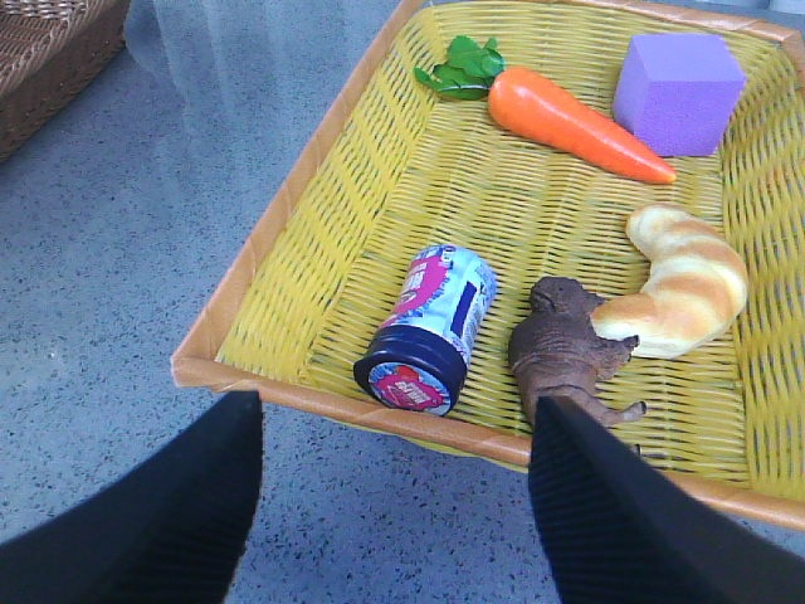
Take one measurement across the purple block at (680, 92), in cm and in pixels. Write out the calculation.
Real span ~ 7.7 cm
Endpoints: (620, 78), (733, 106)
Apparent span = sqrt((733 - 620)**2 + (106 - 78)**2) = 116 px
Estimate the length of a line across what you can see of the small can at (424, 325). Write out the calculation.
Real span ~ 4.2 cm
Endpoints: (394, 308), (471, 351)
Apparent span = sqrt((471 - 394)**2 + (351 - 308)**2) = 88 px
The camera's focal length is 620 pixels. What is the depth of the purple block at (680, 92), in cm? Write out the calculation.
Distance = focal length * real span / apparent span = 620 * 7.7 / 116 = 41.2 cm
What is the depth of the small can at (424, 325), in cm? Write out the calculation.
Distance = focal length * real span / apparent span = 620 * 4.2 / 88 = 29.6 cm
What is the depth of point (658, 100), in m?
0.41
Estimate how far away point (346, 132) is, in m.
0.36
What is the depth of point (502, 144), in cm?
44.8
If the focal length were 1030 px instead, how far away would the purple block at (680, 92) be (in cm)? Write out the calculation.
Distance = focal length * real span / apparent span = 1030 * 7.7 / 116 = 68.4 cm
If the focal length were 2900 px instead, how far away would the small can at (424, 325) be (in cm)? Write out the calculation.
Distance = focal length * real span / apparent span = 2900 * 4.2 / 88 = 138.4 cm
